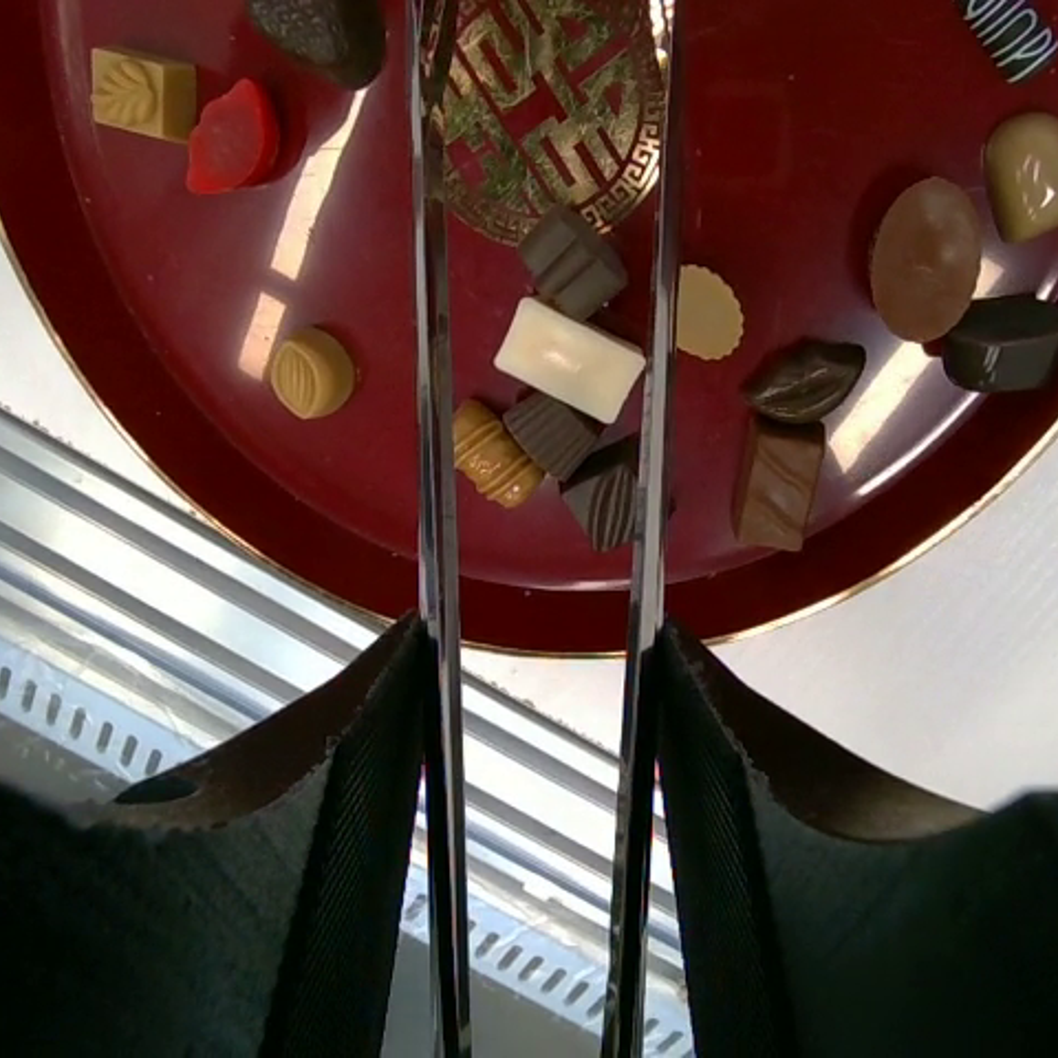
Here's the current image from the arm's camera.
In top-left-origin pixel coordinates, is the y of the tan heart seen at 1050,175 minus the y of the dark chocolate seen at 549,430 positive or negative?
Negative
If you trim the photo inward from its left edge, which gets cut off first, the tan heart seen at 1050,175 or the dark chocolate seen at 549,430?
The dark chocolate
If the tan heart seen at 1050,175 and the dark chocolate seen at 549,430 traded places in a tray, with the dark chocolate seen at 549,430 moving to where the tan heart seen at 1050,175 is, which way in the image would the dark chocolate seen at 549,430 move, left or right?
Right
